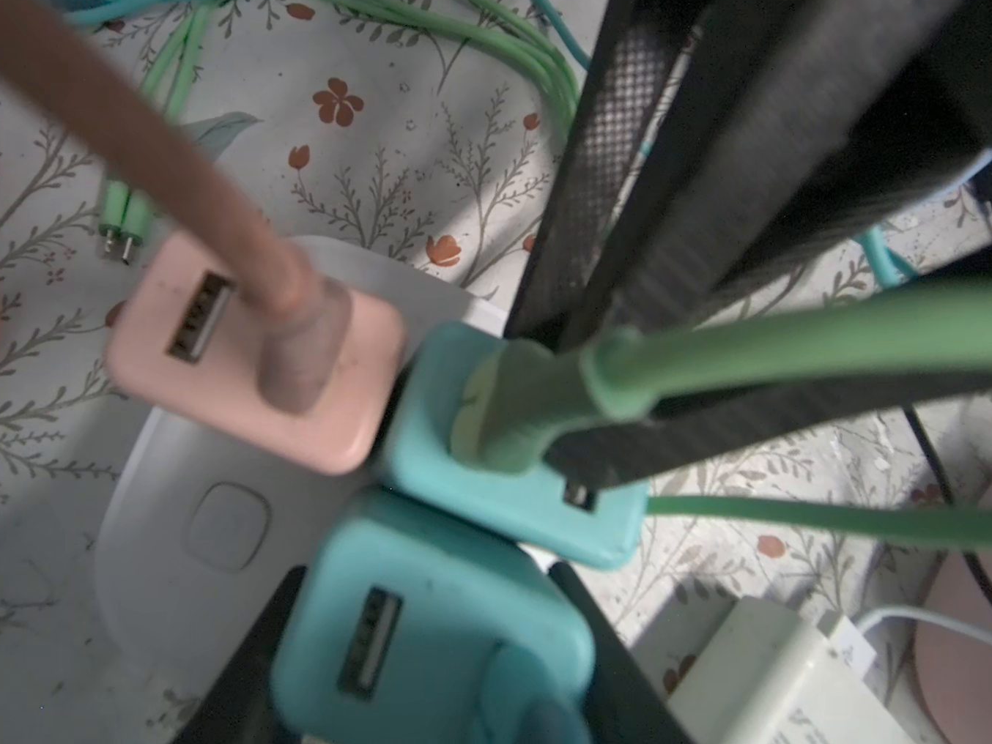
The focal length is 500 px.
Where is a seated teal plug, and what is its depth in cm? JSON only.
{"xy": [437, 651], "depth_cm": 6.4}
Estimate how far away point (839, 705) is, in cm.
12.1
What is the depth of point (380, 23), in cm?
18.0
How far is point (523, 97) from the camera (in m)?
0.181
